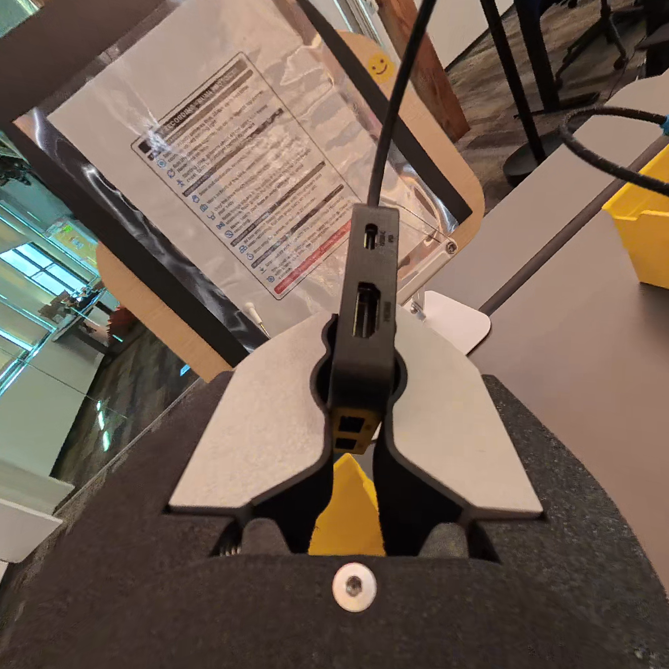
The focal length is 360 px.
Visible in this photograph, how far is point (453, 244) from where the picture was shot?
35.0 centimetres

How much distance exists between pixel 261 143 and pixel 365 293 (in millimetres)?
299

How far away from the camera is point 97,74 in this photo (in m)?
0.305

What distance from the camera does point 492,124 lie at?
261.1cm

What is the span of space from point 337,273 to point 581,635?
32.9 centimetres

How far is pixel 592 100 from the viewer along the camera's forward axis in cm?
193.5

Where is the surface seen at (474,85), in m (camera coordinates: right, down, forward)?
(1.403, -2.463, 3.481)

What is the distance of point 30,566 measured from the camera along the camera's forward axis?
2.555m

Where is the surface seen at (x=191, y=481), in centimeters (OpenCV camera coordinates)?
(-2.6, 2.8, 6.9)

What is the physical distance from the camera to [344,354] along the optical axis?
0.081 meters

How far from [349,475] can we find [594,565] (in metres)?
0.275

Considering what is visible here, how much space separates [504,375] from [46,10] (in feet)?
1.910

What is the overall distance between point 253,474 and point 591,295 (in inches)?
17.14

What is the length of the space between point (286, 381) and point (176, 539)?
0.135 feet

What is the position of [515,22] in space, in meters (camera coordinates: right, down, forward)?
(2.087, -3.570, 3.997)

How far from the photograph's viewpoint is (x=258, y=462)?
0.072 meters

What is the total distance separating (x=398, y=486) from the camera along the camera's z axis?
0.069m

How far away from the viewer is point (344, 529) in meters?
0.331
